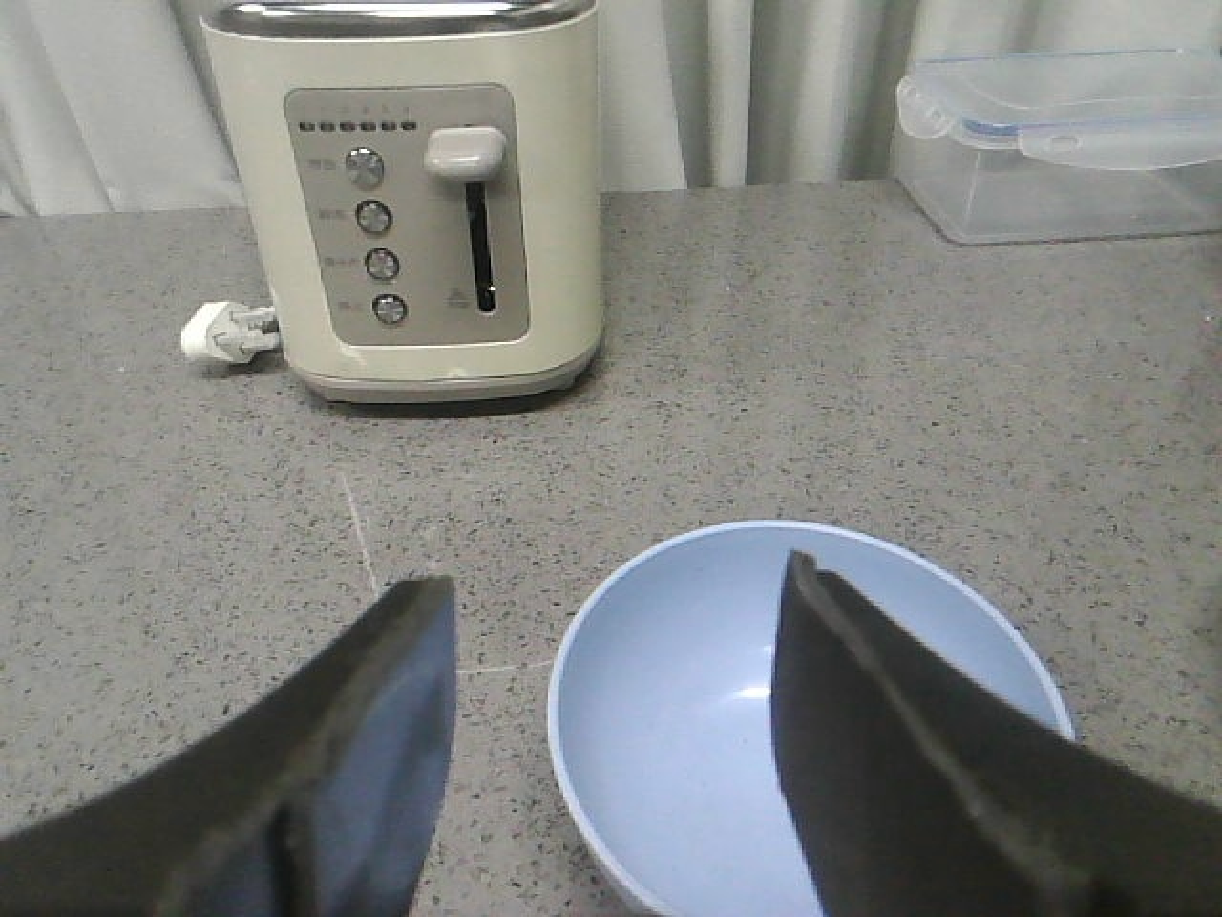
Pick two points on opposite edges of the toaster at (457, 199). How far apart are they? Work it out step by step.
Physical size ≈ 13.9 cm
Endpoints: (249, 204), (596, 196)
Apparent size = √((596 - 249)² + (204 - 196)²) = 347 px
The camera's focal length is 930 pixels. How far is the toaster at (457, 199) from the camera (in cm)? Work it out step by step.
Distance from the camera = focal length × physical size / apparent size = 930 × 13.9 / 347 = 37.3 cm
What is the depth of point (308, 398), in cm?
45.2
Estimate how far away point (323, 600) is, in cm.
34.9
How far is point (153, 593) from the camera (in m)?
0.353
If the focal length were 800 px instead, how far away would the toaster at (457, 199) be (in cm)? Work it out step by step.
Distance from the camera = focal length × physical size / apparent size = 800 × 13.9 / 347 = 32.0 cm
